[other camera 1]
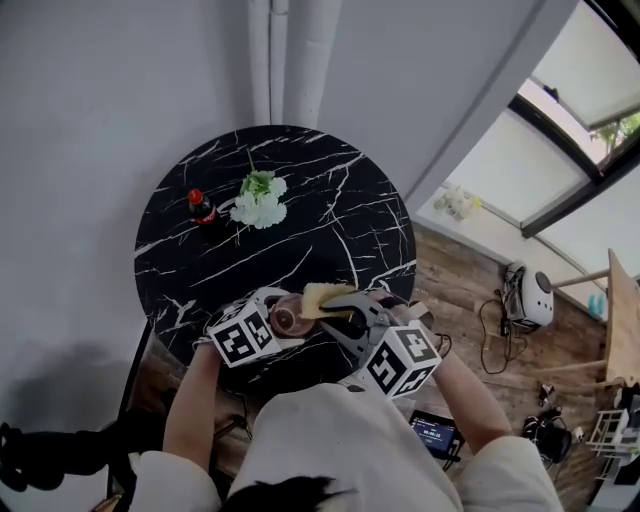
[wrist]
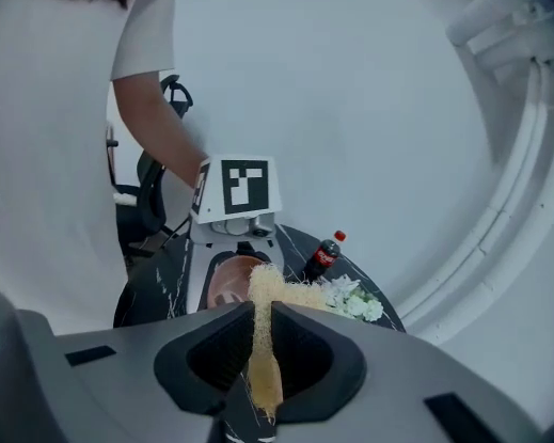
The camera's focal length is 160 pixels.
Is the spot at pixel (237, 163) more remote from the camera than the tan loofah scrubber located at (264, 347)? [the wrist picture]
Yes.
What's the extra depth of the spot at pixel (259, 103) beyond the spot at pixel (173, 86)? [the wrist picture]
Something like 196 mm.
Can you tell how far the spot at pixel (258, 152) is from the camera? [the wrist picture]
It's 783 mm away.
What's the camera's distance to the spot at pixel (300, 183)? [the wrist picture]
795 mm or so.
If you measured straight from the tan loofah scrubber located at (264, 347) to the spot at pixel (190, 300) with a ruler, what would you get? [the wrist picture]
107 mm or so.
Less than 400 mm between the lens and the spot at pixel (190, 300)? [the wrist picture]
Yes.
